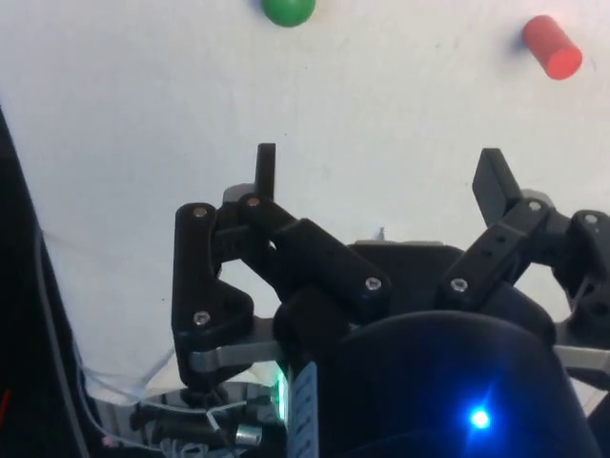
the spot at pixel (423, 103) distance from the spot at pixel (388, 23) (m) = 0.087
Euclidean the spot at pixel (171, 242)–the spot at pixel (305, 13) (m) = 0.315
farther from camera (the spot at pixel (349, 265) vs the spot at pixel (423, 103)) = spot at pixel (423, 103)
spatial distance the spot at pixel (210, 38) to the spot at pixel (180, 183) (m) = 0.161
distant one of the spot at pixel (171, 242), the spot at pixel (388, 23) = spot at pixel (171, 242)
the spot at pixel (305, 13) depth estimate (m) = 0.441
